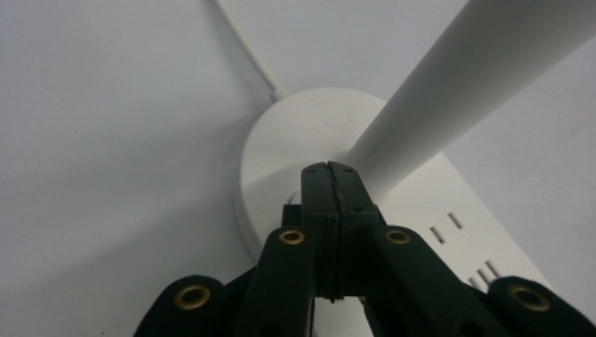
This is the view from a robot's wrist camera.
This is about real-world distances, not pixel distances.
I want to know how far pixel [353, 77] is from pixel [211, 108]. Approximately 9.4 cm.
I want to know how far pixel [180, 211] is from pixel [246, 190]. Approximately 4.1 cm.
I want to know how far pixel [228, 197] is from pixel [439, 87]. Approximately 10.4 cm.
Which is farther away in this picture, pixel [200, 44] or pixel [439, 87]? That's pixel [200, 44].
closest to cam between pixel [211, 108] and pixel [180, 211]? Pixel [180, 211] is the nearer one.
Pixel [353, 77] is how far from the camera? Its depth is about 19.9 cm.
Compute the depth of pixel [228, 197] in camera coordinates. The camera is 14.5 cm from pixel [228, 197].
